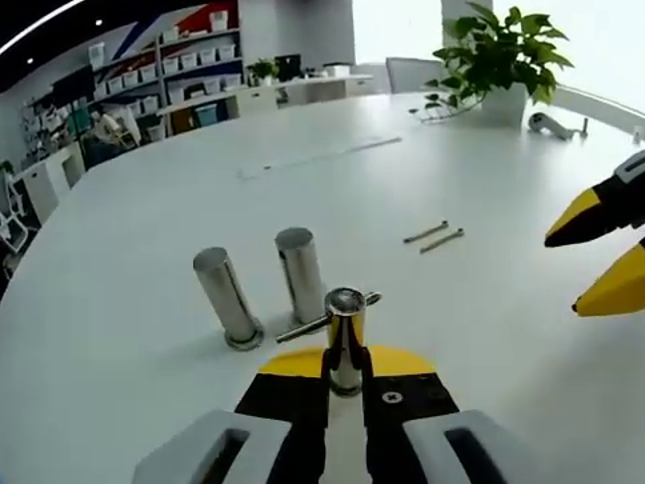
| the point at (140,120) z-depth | 374.9 centimeters |
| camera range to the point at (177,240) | 27.0 centimeters |
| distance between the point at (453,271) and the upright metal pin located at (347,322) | 14.0 centimeters |
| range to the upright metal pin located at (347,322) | 9.3 centimeters |
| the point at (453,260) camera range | 20.8 centimeters |
